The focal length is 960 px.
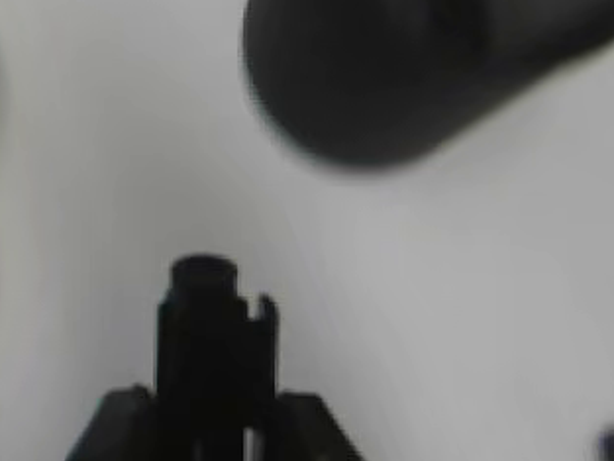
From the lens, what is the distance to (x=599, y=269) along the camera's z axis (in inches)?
13.19

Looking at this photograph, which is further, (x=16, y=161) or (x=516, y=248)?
(x=516, y=248)

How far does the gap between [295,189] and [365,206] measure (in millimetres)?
24

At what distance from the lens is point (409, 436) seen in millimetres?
308

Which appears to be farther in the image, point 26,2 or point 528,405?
point 528,405

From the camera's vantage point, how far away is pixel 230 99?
1.017 ft

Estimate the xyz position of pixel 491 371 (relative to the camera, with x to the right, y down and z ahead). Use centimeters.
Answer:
(5.8, 4.5, 31.9)

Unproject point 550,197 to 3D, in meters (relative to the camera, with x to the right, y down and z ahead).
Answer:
(0.080, -0.011, 0.334)

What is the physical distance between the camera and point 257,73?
0.990 ft

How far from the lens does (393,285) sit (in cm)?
31.5

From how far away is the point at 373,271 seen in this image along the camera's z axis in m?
0.314

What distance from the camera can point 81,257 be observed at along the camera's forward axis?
0.290 metres

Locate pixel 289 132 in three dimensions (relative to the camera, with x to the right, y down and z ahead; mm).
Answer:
(-6, -31, 307)

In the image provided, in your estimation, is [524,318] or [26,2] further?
[524,318]

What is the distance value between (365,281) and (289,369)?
0.038 metres

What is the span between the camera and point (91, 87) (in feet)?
0.981

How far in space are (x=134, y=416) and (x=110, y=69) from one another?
21.1 cm

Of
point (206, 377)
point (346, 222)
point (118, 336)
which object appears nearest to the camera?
point (206, 377)

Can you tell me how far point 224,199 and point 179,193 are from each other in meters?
0.015

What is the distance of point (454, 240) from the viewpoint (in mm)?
323

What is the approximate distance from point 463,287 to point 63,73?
0.478 ft

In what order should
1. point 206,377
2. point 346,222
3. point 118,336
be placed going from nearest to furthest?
point 206,377
point 118,336
point 346,222

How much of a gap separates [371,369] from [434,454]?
0.105 ft
